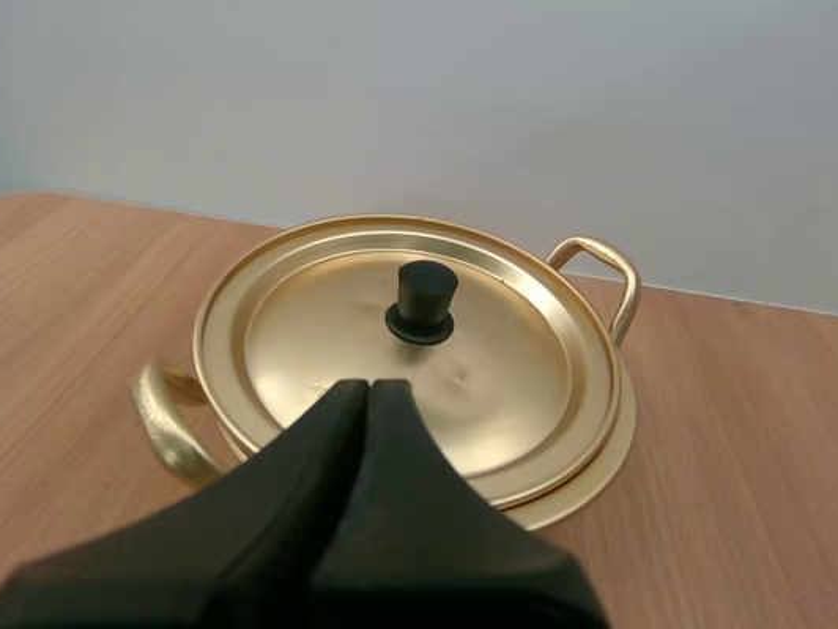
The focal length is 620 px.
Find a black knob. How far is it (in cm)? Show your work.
Pixel: (422, 301)
Endpoints: (416, 345), (425, 260)
Size in pixels = √((425 - 416)² + (345 - 260)²) = 85 px
True size ≈ 3.2 cm
Distance = focal length · true size / size in pixels = 620 · 3.2 / 85 = 23.3 cm
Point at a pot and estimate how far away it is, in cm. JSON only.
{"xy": [605, 442], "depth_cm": 21.1}
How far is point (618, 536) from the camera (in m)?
0.26
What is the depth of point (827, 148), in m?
0.38
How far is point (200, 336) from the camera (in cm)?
21.9
